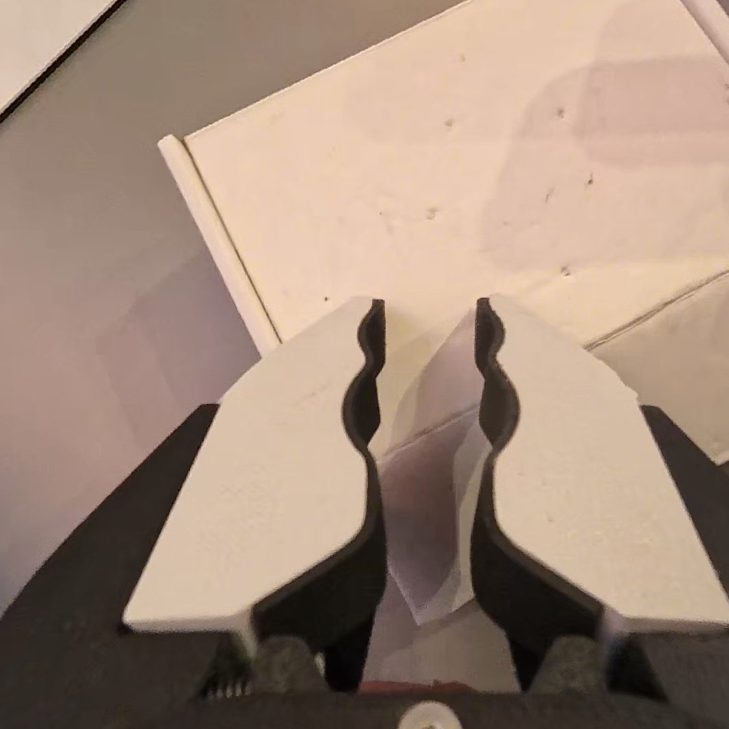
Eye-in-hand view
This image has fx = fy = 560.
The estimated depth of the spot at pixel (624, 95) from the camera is 5.6in.
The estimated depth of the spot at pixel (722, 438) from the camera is 5.8in.
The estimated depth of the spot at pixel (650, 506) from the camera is 2.8in.
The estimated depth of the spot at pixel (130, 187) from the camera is 8.8in.
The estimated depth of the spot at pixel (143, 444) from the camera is 8.0in.
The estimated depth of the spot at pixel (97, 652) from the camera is 2.5in.
